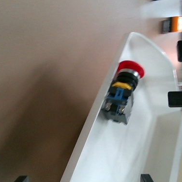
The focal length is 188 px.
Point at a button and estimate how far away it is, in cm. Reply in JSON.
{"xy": [121, 95], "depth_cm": 25.3}
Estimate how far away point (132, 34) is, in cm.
30.0
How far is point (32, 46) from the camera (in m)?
0.309
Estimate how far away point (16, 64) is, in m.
0.288
